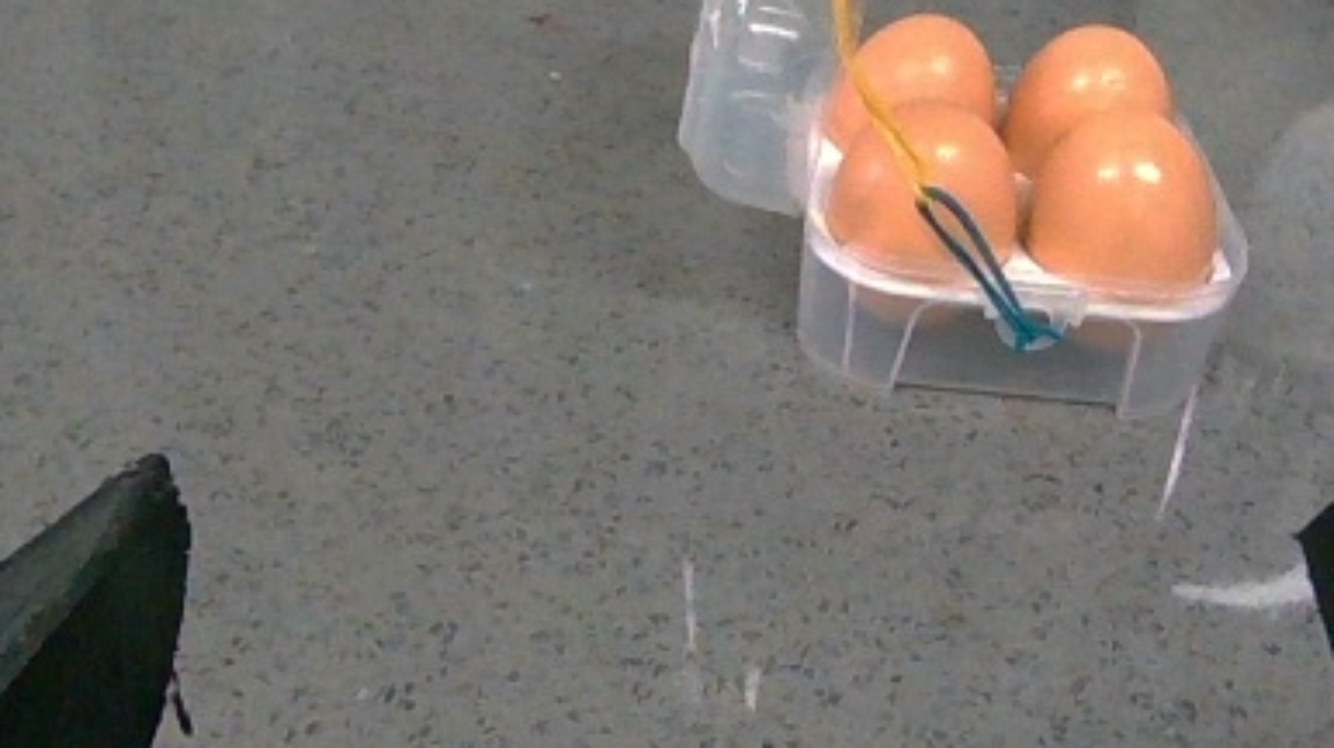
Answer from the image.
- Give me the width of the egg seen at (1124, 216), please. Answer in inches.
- 1.5 in
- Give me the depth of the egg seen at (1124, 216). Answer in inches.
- 11.7 in
